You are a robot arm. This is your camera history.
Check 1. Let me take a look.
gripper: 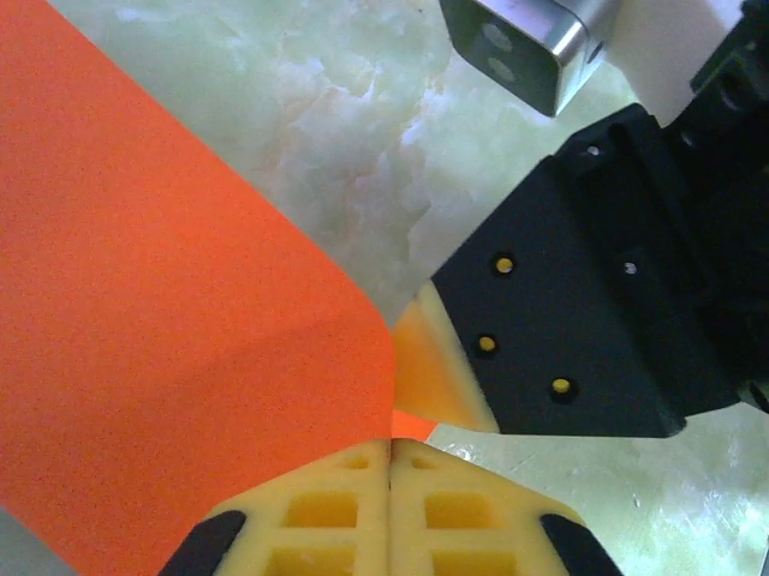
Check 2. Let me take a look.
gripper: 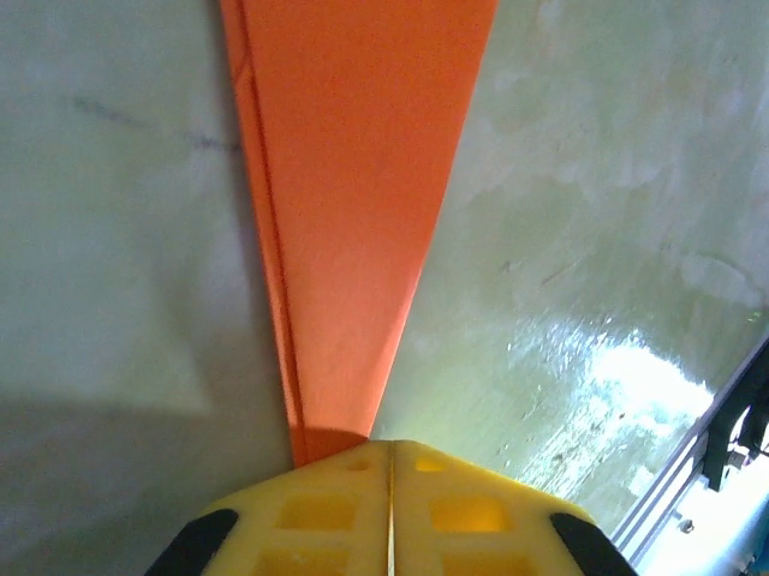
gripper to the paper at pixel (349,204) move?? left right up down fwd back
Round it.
left by 1 centimetre, up by 5 centimetres and back by 0 centimetres

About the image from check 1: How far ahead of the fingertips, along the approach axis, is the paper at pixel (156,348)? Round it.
~4 centimetres

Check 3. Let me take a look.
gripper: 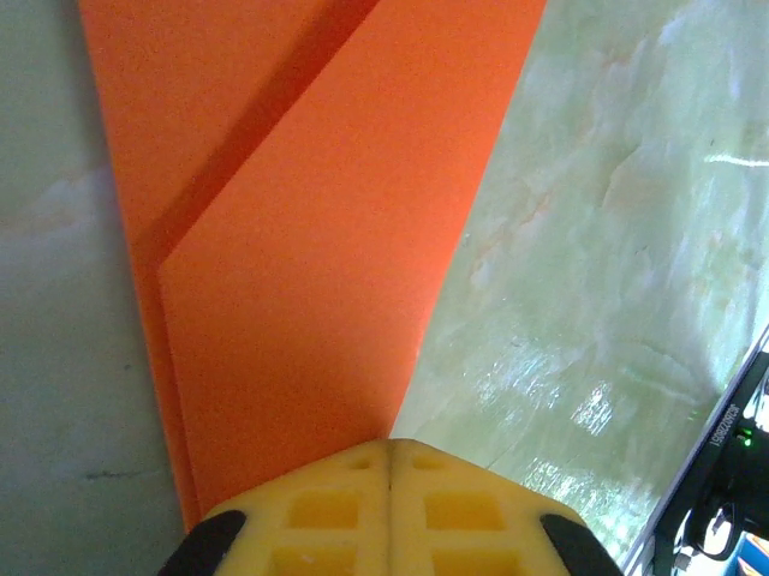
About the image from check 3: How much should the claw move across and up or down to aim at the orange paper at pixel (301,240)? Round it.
left by 1 centimetre and up by 5 centimetres

